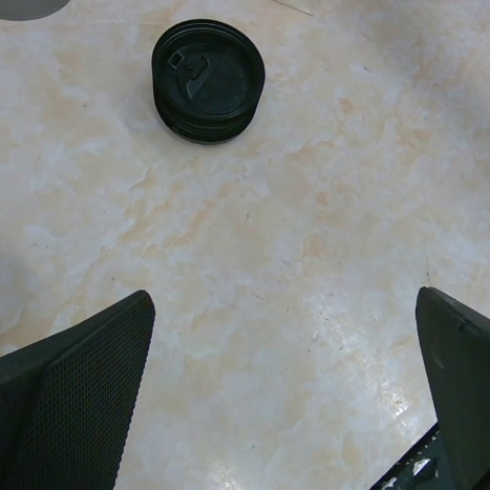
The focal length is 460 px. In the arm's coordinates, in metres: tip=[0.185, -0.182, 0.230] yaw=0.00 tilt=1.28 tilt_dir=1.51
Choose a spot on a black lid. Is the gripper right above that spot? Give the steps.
Black lid: at (207, 57)
Spot straight below the gripper: (230, 376)
Error right in the image ≈ -0.037 m
Error up in the image ≈ 0.253 m
Image right, in the arm's axes = (cos(yaw), sin(yaw)) = (cos(0.00), sin(0.00)) = (1.000, 0.000)
Image up, in the arm's axes = (-sin(yaw), cos(yaw)) = (0.000, 1.000)
Move = error right × image right + error up × image up = -0.037 × (1.000, 0.000) + 0.253 × (0.000, 1.000) = (-0.037, 0.253) m
New position = tip + move = (0.185, -0.182) + (-0.037, 0.253) = (0.148, 0.071) m
Distance to move = √((-0.037)² + 0.253²) = 0.256 m
Lined up (within 0.02 m)? 0.256 ≥ 0.02, so no
